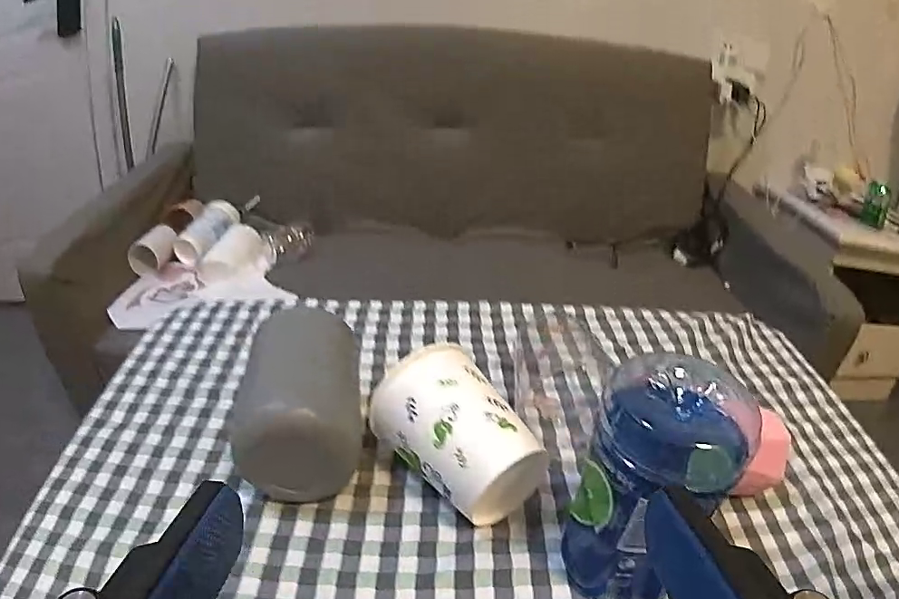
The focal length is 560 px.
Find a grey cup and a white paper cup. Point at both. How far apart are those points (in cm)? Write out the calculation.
Grey cup: at (299, 402), depth ~ 26.8 cm
White paper cup: at (435, 406), depth ~ 28.0 cm
Gap in the image plane ~ 6.7 cm
Depth gap = 28.0 - 26.8 = 1.2 cm
Total distance = sqrt(gap in the image plane**2 + depth gap**2) = sqrt(6.7**2 + 1.2**2) = 6.8 cm
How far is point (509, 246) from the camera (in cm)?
112.7
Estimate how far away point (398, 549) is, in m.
0.27
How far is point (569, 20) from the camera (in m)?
1.08
